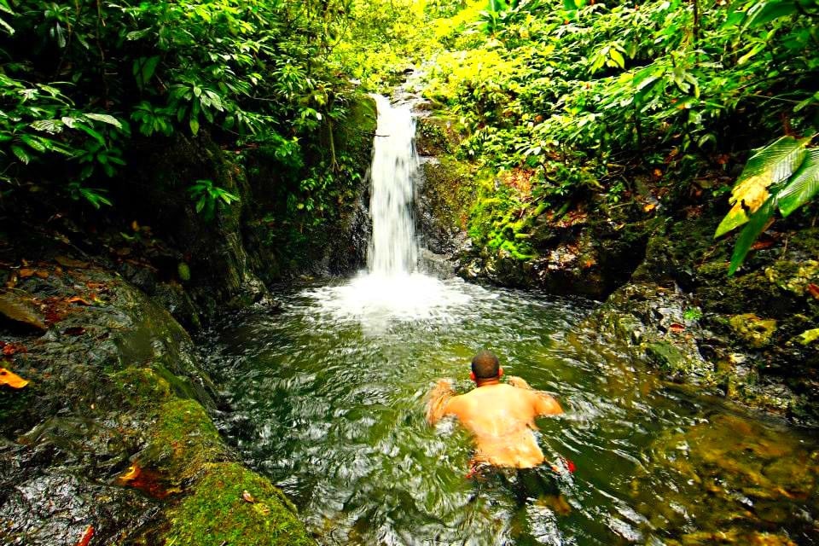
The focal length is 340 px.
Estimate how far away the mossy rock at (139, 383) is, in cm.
229.9
